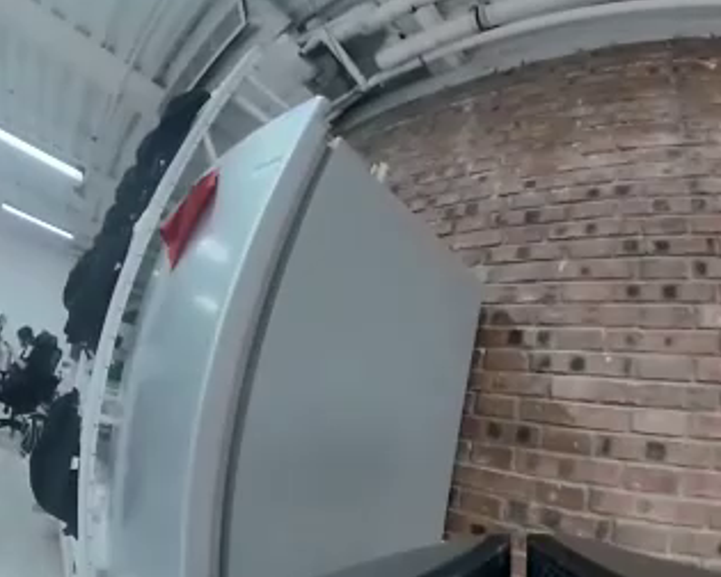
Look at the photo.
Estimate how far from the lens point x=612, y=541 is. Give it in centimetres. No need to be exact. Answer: ~41 centimetres
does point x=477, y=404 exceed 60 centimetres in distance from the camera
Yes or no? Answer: Yes
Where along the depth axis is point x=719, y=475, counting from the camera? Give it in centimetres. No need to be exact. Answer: ~32 centimetres
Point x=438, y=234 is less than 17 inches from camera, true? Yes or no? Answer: No
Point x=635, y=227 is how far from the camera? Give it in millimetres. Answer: ~639 millimetres
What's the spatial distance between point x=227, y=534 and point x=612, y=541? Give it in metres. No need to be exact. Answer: ~0.65 metres
